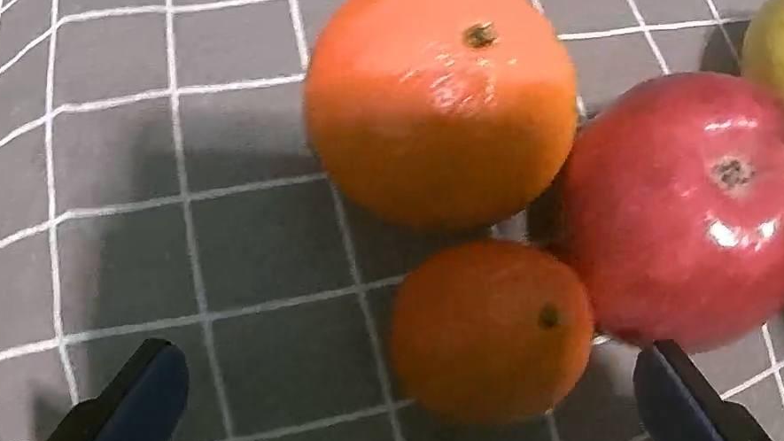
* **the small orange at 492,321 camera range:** 4.0 in
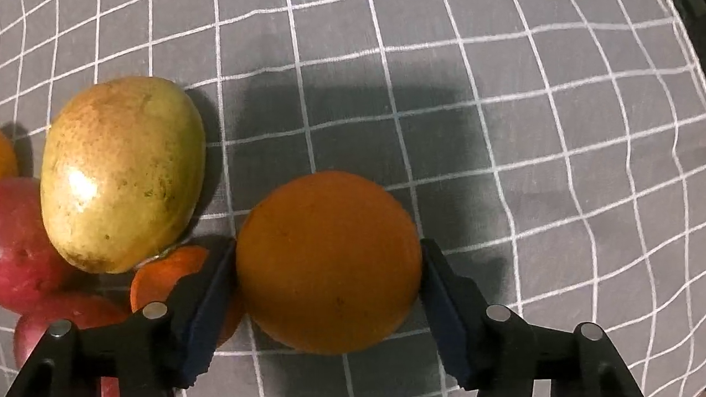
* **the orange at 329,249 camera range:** 3.5 in
